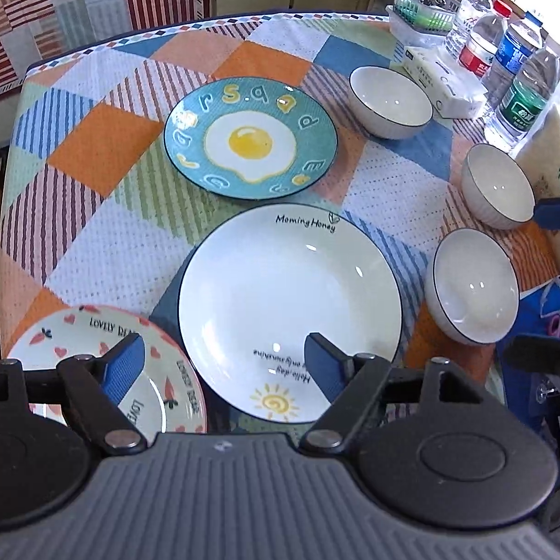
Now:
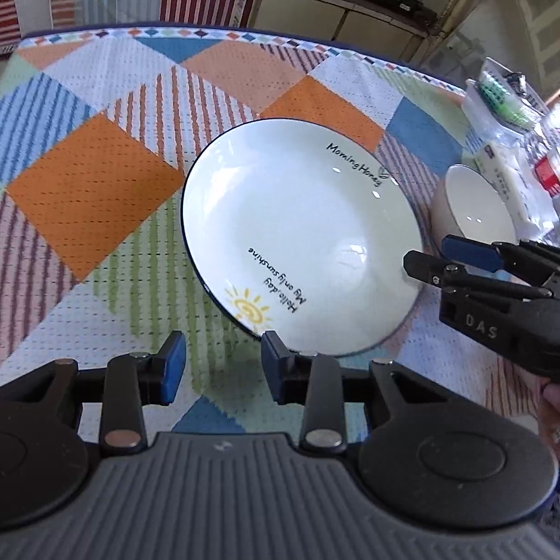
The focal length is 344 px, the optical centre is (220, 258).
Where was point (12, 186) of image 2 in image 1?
[50, 158]
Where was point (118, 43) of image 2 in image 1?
[102, 55]
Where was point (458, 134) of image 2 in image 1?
[385, 51]
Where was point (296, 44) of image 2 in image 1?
[234, 21]
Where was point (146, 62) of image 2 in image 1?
[125, 62]
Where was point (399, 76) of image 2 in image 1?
[326, 21]
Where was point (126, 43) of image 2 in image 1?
[107, 54]
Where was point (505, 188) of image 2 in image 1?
[428, 78]
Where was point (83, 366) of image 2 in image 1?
[114, 245]
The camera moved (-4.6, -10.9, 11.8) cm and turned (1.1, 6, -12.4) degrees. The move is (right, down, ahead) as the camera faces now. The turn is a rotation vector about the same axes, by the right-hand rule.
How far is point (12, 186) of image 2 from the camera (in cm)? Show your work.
Same point in image 1: (50, 158)
Lens distortion: too large to triangulate
Depth by eye ≈ 26.1 cm
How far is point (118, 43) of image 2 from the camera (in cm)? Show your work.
Same point in image 1: (102, 55)
Lens distortion: too large to triangulate
Depth by eye ≈ 36.3 cm
